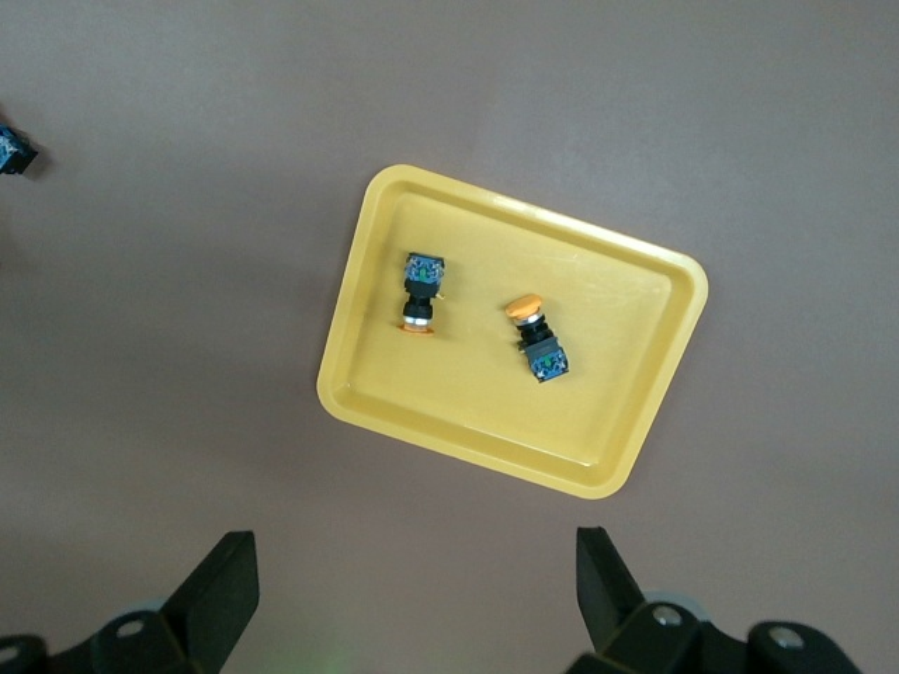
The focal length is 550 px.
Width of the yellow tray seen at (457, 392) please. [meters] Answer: I'd say 0.331 meters.
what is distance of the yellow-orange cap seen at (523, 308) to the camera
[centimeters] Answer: Estimated at 51.4 centimeters.
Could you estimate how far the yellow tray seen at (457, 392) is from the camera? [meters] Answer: About 0.574 meters from the camera.
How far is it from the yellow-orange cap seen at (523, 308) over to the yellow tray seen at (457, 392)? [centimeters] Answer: Looks like 12.1 centimeters.
